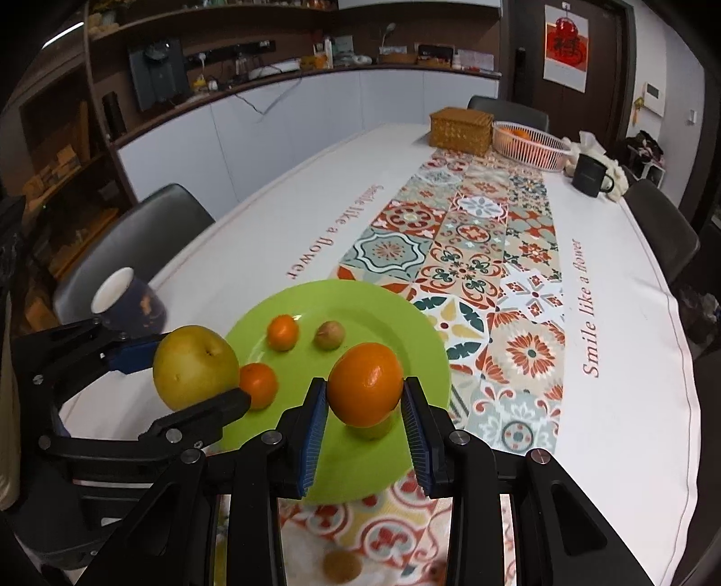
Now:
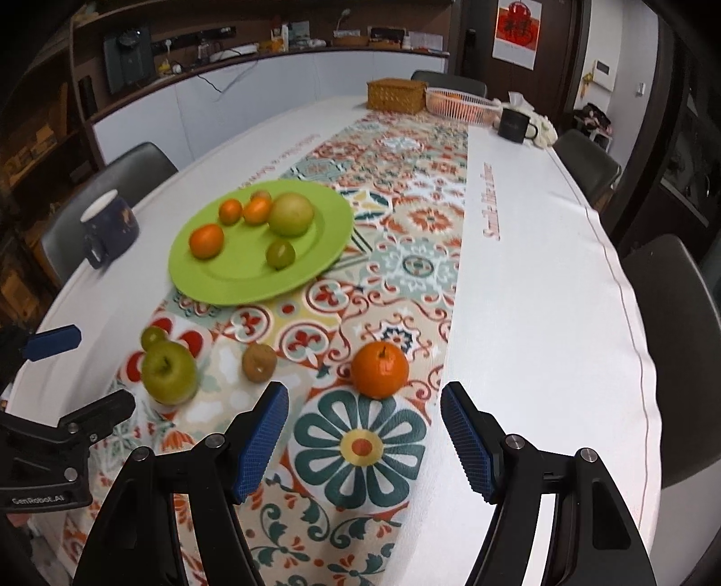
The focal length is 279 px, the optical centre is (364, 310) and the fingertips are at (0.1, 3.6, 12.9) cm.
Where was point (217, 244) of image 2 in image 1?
[270, 397]
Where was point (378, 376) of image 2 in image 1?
out of view
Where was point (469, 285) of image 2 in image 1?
[569, 454]
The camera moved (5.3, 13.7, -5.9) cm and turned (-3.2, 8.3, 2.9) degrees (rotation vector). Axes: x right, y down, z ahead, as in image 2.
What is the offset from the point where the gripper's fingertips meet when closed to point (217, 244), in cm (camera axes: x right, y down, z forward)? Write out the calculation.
Same point in image 1: (270, 397)
Lens distortion: too large to triangulate
Estimated depth ≈ 26.5 cm
Right of the camera ≈ -15.9 cm
Down from the camera ≈ -7.1 cm
From the fingertips = (right, down, depth) − fingertips = (-15.9, -7.1, 26.5) − (0.1, 3.6, 12.9) = (-16.0, -10.7, 13.6) cm
Would the fingertips close on that exact spot? no
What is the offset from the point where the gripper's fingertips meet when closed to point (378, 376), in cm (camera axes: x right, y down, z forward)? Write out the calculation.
Same point in image 1: out of view, so can't triangulate
Estimated depth ≈ 17.8 cm
Right of the camera = (x − centre x) × depth ÷ focal length = (378 − 364) × 17.8 ÷ 279 = 0.9 cm
Down from the camera = (y − centre y) × depth ÷ focal length = (376 − 310) × 17.8 ÷ 279 = 4.2 cm
From the fingertips = (right, down, depth) − fingertips = (0.9, 4.2, 17.8) − (0.1, 3.6, 12.9) = (0.8, 0.6, 4.9) cm
Would the fingertips close on that exact spot? no
